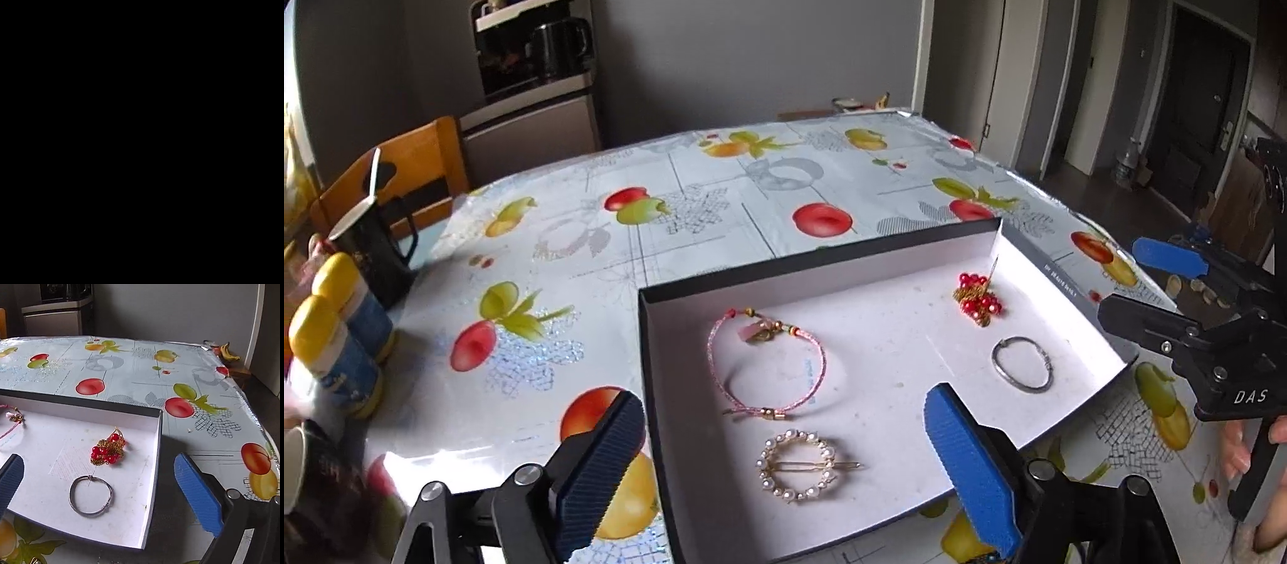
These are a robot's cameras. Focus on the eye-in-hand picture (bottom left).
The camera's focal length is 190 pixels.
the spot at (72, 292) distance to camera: 940 millimetres
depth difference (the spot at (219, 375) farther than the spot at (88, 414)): 165 millimetres
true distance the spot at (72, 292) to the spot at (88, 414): 1127 millimetres
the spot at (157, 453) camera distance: 190 millimetres
